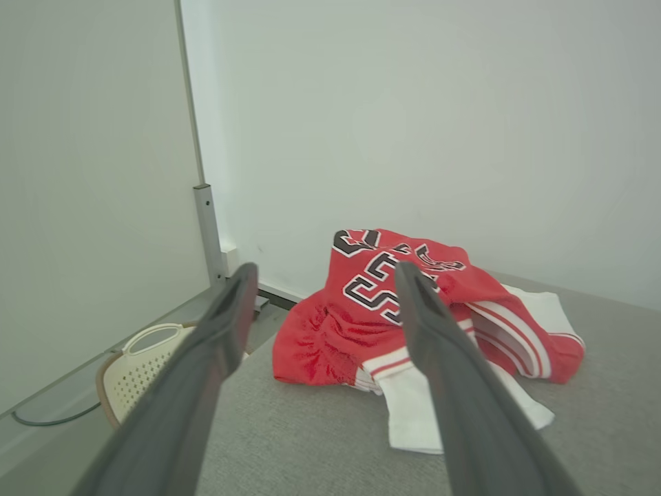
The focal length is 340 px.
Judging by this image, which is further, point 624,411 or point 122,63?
point 122,63

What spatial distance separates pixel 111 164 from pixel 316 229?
0.470 m

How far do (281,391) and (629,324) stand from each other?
41.1 cm

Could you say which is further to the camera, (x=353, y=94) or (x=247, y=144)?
(x=247, y=144)

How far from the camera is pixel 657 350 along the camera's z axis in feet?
1.107

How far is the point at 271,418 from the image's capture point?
0.283 meters

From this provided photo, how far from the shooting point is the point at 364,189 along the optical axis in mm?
766

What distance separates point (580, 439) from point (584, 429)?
0.038ft

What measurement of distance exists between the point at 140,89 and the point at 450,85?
2.088ft

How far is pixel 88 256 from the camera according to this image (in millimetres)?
654

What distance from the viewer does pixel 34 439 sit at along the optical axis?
0.614 m

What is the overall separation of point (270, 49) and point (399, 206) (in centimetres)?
47.5

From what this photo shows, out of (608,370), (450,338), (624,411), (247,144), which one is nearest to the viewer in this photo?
(450,338)

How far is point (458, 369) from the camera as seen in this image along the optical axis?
74mm

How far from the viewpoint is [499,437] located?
0.198 ft

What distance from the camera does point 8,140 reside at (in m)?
0.520

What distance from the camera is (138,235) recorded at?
0.751m

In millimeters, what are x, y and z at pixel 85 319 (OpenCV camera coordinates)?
(-503, 146, 660)

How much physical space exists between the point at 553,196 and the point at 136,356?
2.797 ft

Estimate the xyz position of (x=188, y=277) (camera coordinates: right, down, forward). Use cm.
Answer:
(-38.1, 7.9, 88.8)

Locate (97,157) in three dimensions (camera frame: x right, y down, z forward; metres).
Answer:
(-0.460, -0.180, 0.650)

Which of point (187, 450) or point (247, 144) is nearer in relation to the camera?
point (187, 450)

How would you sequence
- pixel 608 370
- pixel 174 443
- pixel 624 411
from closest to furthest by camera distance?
pixel 174 443 → pixel 624 411 → pixel 608 370
